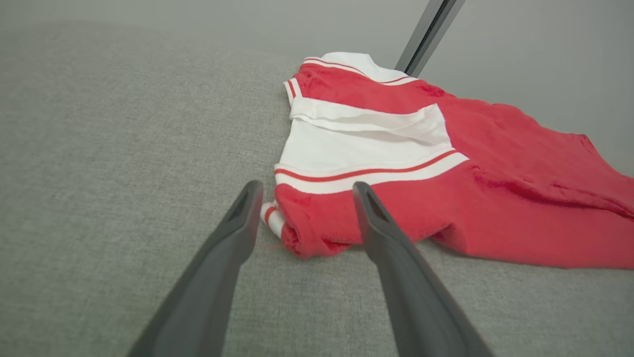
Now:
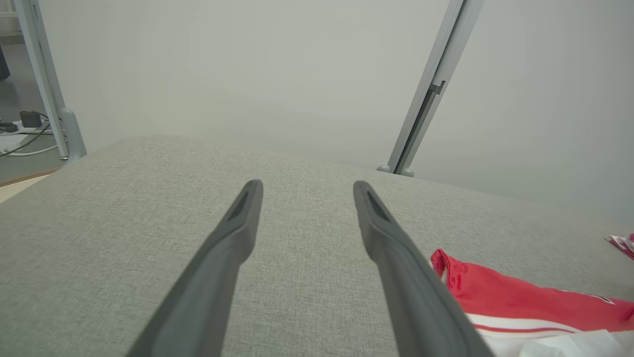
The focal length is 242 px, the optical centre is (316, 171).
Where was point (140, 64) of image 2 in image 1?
out of view
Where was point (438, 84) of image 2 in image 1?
out of view
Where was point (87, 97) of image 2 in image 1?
out of view
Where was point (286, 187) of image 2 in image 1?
[263, 100]
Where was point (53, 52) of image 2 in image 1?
out of view
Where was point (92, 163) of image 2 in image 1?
out of view
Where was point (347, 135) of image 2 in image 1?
[346, 33]
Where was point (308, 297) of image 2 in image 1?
[300, 283]
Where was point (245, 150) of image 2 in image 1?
[203, 43]
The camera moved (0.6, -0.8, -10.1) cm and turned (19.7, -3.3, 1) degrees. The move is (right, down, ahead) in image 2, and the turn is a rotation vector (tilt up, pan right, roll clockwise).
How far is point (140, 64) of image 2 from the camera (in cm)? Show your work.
Same point in image 1: out of view, so can't triangulate
Depth ≈ 63.8 cm
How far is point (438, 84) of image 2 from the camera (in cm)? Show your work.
Same point in image 1: out of view, so can't triangulate
Depth ≈ 62.4 cm
